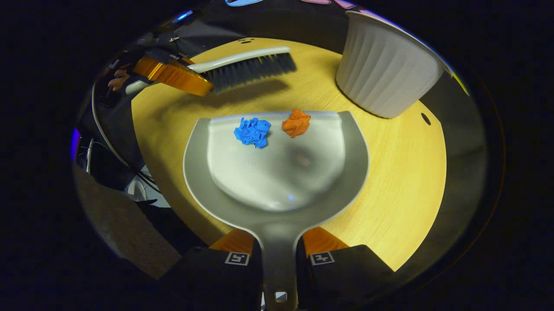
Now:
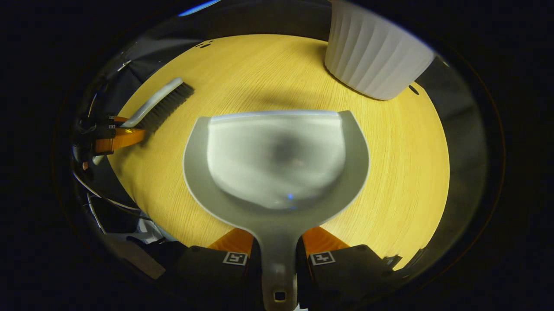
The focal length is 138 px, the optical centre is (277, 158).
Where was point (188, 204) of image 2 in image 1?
hidden
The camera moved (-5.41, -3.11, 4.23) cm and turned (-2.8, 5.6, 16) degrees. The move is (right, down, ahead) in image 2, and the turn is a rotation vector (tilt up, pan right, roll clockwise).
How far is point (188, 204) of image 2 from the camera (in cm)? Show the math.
In image 1: hidden, so can't triangulate
Depth by eye ≈ 13.7 cm
